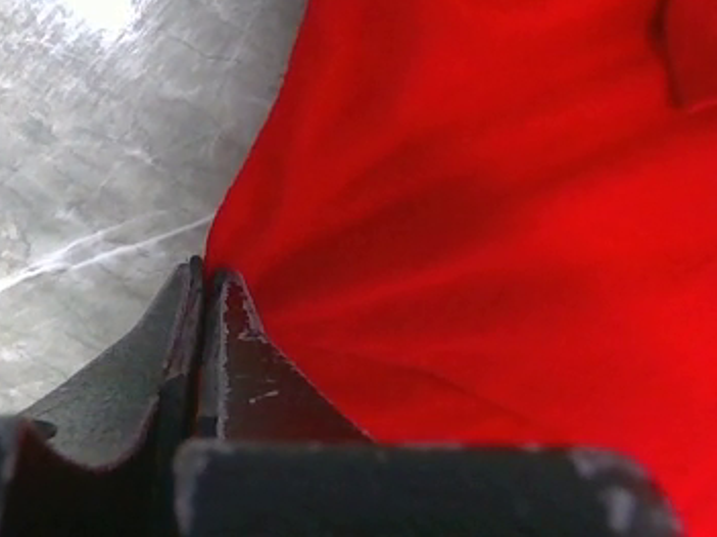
The surface at (321,323): how much farther than the surface at (409,66)? Tell me briefly.
Answer:
Estimated 1.0 inches.
From the camera's point of view, which is nearer: the surface at (235,339) or the surface at (352,348)? Tell me briefly.
Answer:
The surface at (235,339) is in front.
In the actual world, the surface at (409,66) is how far from the surface at (556,96)? Tell me briefly.
Answer:
It comes to 1.2 inches.
Length of the straight line joining the surface at (235,339) and the surface at (352,348)? Tell me briefly.
Answer:
~2.9 inches
What's the z-distance of the surface at (556,96) from the camera? Tell me briefly.
Answer:
Around 6.0 inches.
Estimate the real-world distance between the surface at (321,323) and the surface at (526,505). Tell me briefly.
Answer:
I get 5.4 inches.
depth of the surface at (137,199)
Tell me briefly.
Answer:
The depth is 6.3 inches.
Camera distance of the surface at (526,505)? Tell me briefly.
Answer:
Depth: 1.3 inches.
